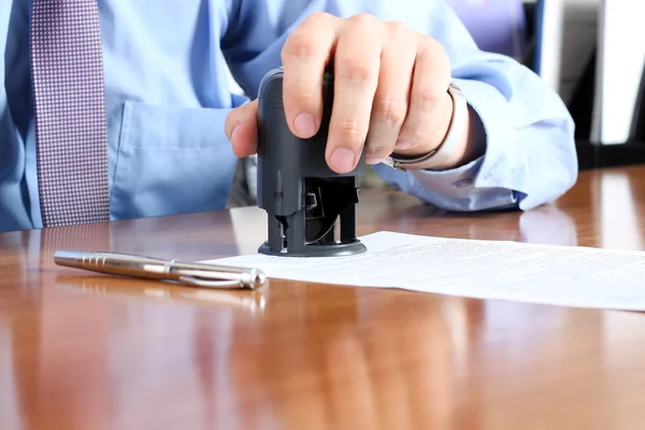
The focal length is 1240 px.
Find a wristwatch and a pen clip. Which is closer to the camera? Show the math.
Wristwatch: pixel (446, 142), depth: about 89.2 cm
Pen clip: pixel (210, 283), depth: about 64.3 cm
Depths: 64.3 < 89.2
Answer: pen clip
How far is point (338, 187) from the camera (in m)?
0.753
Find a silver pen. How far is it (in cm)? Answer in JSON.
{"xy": [161, 269], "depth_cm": 65.7}
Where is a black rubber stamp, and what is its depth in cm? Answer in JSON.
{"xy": [302, 183], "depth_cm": 72.5}
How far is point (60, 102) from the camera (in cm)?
97.1
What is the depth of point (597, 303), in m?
0.599
